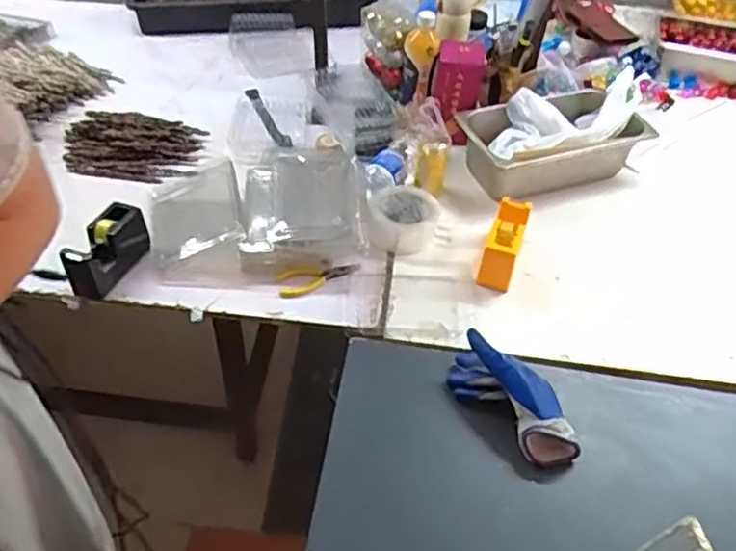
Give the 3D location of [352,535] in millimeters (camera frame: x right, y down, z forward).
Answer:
(-19, 305, 797)

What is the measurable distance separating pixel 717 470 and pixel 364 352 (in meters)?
0.455

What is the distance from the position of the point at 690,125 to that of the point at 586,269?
516mm

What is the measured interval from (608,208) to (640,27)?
586mm

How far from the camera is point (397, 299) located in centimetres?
99.2

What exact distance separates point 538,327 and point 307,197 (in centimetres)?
41.0

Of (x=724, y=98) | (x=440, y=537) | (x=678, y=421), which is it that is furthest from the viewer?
(x=724, y=98)

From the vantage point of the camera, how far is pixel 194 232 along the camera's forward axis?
1.006 meters

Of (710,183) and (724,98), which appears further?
(724,98)

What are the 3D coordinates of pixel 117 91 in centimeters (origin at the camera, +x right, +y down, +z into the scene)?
(-48.3, -35.4, 130.6)

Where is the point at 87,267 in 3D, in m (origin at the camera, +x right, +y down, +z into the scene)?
(-0.384, -0.011, 0.926)

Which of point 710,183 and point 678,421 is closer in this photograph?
point 678,421

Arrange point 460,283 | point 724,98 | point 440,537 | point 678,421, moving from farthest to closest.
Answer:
point 724,98 > point 460,283 > point 678,421 > point 440,537

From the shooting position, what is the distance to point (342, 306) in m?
0.979

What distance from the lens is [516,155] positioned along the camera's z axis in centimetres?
110.8

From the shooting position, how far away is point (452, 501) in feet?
2.633

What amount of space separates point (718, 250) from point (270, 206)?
733 millimetres

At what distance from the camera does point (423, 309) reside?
3.189ft

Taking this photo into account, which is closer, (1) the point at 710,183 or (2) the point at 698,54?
(1) the point at 710,183

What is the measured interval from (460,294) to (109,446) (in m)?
0.902

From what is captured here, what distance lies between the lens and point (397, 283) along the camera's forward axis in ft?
3.321

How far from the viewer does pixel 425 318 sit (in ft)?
3.152

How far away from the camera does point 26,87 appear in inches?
47.15
